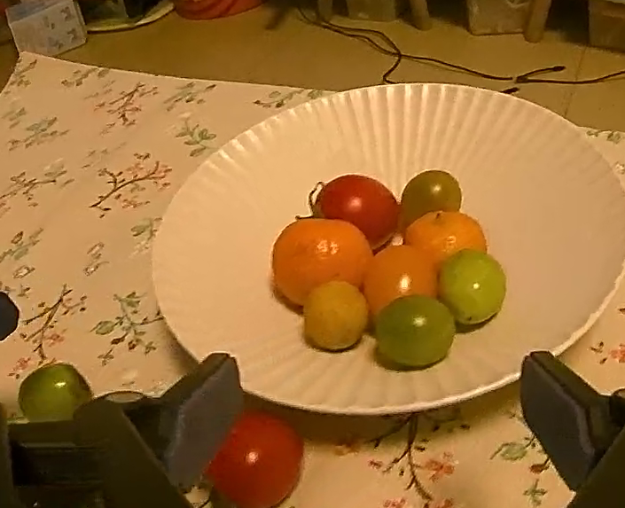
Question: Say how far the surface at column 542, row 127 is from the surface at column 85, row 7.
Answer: 153.0 cm

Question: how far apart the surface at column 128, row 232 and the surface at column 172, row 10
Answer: 134.9 cm

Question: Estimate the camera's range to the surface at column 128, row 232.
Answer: 37.1 cm

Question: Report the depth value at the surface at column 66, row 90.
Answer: 52.5 cm

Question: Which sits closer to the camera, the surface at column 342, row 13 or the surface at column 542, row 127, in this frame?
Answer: The surface at column 542, row 127

